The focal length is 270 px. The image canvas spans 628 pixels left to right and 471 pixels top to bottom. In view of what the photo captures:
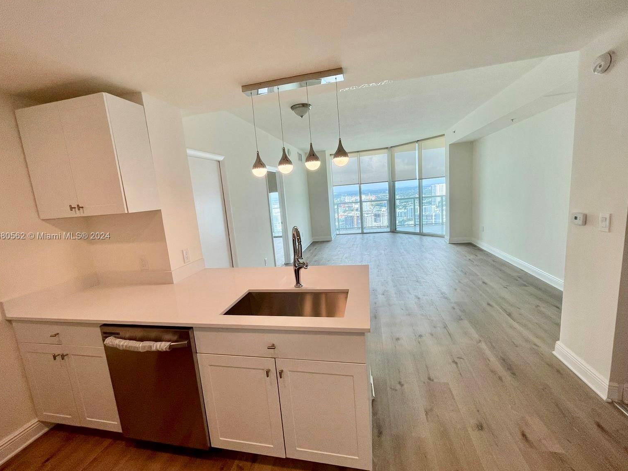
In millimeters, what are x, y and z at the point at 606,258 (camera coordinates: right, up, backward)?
(1873, -146, -1794)

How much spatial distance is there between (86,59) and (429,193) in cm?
748

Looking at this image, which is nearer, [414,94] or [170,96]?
[170,96]

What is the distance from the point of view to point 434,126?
19.4ft

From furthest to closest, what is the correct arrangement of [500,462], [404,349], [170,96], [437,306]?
[437,306] > [404,349] > [170,96] > [500,462]

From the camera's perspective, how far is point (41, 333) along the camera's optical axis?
1.67 metres

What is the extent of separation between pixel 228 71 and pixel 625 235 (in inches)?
103

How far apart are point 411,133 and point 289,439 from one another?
6560 mm

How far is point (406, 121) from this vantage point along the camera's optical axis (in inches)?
204

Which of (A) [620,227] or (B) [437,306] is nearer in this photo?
(A) [620,227]

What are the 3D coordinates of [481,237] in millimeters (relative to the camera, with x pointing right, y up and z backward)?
(3658, -37, -6061)

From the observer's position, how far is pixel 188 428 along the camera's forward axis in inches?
60.7

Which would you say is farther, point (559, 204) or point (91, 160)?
point (559, 204)

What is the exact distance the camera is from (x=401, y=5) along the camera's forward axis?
1275 mm

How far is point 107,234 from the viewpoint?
7.16 ft

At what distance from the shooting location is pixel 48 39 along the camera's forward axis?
4.09ft

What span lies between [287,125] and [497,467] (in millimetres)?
4730

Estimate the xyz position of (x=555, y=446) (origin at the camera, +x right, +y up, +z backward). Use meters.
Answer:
(1.34, -1.17, -1.54)

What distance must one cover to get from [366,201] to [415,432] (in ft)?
25.1

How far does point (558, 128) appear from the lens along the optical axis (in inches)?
137

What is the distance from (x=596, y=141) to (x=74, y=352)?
357 cm

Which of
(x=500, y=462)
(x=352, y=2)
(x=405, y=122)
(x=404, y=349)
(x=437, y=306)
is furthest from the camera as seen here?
(x=405, y=122)

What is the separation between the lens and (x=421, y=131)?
6290mm
